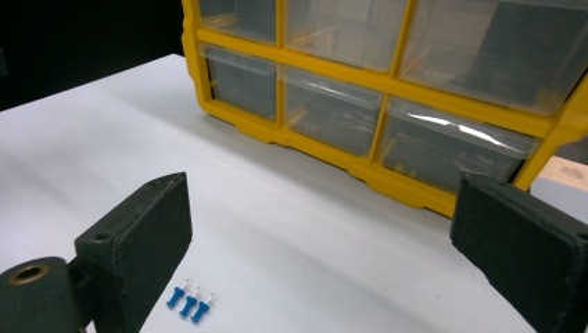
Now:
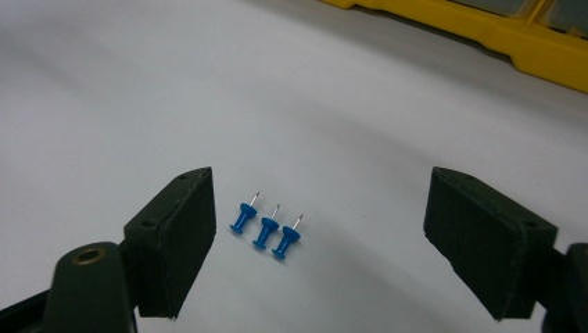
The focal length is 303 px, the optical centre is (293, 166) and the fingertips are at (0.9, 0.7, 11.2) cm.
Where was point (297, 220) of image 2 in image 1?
[209, 297]
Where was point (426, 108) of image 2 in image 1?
[308, 219]
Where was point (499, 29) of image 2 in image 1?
[354, 166]
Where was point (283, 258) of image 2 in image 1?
[197, 323]
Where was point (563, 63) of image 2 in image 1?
[392, 187]
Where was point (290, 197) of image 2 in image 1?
[208, 282]
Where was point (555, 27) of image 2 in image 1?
[386, 165]
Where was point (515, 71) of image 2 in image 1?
[369, 190]
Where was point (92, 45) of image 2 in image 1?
[83, 170]
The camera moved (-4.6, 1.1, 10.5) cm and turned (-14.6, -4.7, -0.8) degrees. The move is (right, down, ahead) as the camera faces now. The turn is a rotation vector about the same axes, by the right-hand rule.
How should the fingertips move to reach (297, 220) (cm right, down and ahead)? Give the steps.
Match in image 1: (209, 297)
Lens distortion: small
Without the rotation = (209, 297) rotated by (14.6, 4.7, 0.8) degrees = (239, 210)
Parallax in x = 239 − 297 = -58 px
Pixels from centre = 239 − 293 = -54 px
Depth = (focal length × move right − pixels from centre × move ahead) / parallax = (303 × (-4.6) − (-54) × 10.5) / (-58) = (-1393.8 − (-567)) / (-58) = -826.8 / (-58) = 14.3 cm
Right of the camera = (x − centre x) × depth / focal length = (297 − 293) × 14.3 / 303 = 0.2 cm
Down from the camera = (y − centre y) × depth / focal length = (220 − 166) × 14.3 / 303 = 2.5 cm
Offset = (right, down, depth) − fingertips = (0.2, 2.5, 14.3) − (0.9, 0.7, 11.2) = (-0.7, 1.8, 3.1) cm
Between the fingers? no
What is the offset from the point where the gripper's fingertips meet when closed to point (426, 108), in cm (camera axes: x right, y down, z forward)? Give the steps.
Match in image 1: (308, 219)
Lens distortion: small
Without the rotation = (308, 219) rotated by (14.6, 4.7, 0.8) degrees = (333, 142)
Parallax in x = 333 − 426 = -93 px
Pixels from centre = 333 − 293 = 40 px
Depth = (focal length × move right − pixels from centre × move ahead) / parallax = (303 × (-4.6) − 40 × 10.5) / (-93) = (-1393.8 − 420) / (-93) = -1813.8 / (-93) = 19.5 cm
Right of the camera = (x − centre x) × depth / focal length = (426 − 293) × 19.5 / 303 = 8.6 cm
Down from the camera = (y − centre y) × depth / focal length = (108 − 166) × 19.5 / 303 = -3.7 cm
Offset = (right, down, depth) − fingertips = (8.6, -3.7, 19.5) − (0.9, 0.7, 11.2) = (7.7, -4.4, 8.3) cm
Between the fingers? no
